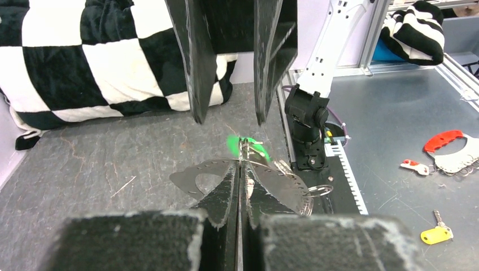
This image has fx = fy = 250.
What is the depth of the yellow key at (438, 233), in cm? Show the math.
Actual size ≈ 5.2 cm
Edge pixels: (421, 239), (449, 231)
Size in the image = √((449 - 421)² + (239 - 231)²) = 29 px
Distance from the camera = focal length · actual size / size in the image = 250 · 5.2 / 29 = 44.8 cm
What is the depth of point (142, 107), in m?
0.680
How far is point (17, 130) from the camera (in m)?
0.679
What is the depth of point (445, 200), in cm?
47.6
